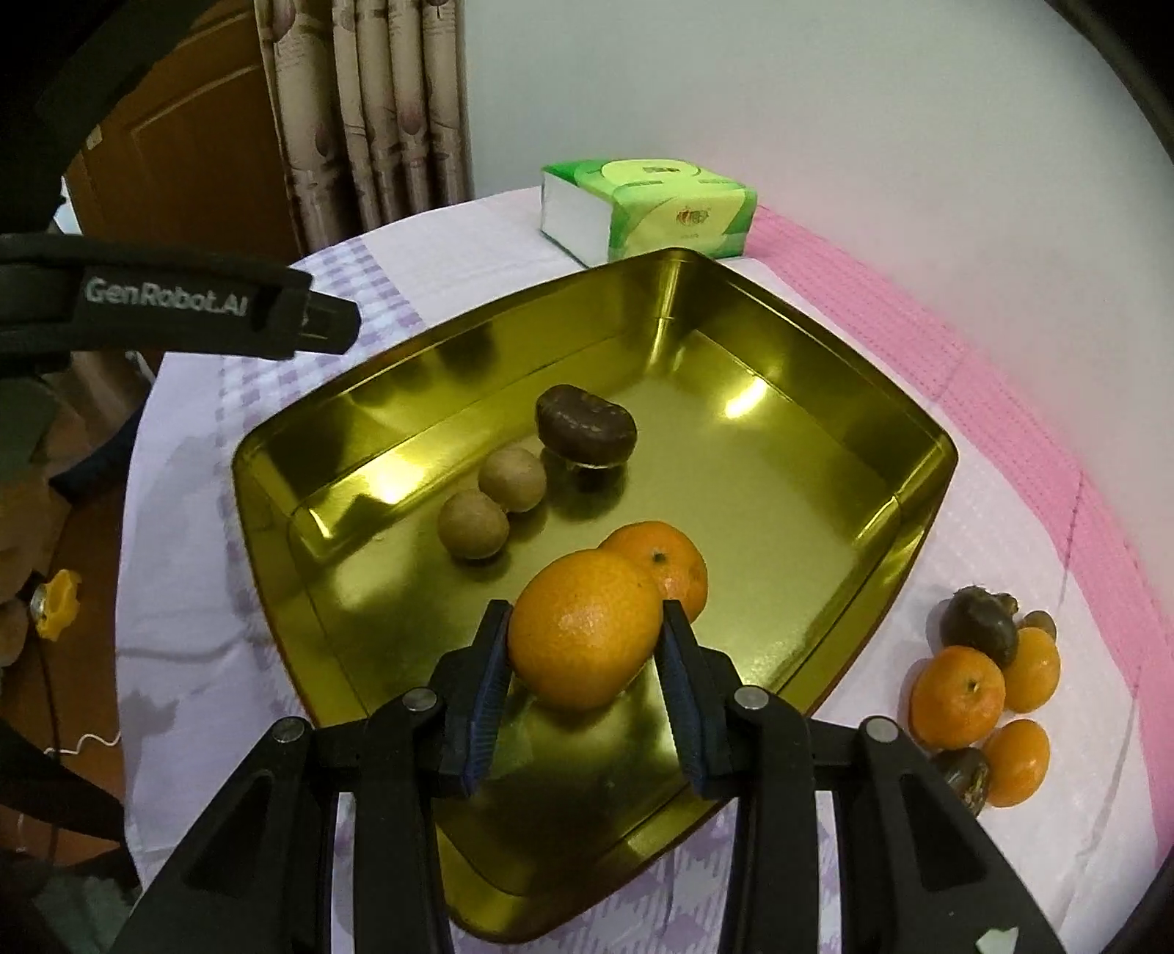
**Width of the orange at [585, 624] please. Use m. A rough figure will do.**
0.03

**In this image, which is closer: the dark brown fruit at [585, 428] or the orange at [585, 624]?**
orange

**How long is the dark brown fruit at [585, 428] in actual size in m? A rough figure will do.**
0.04

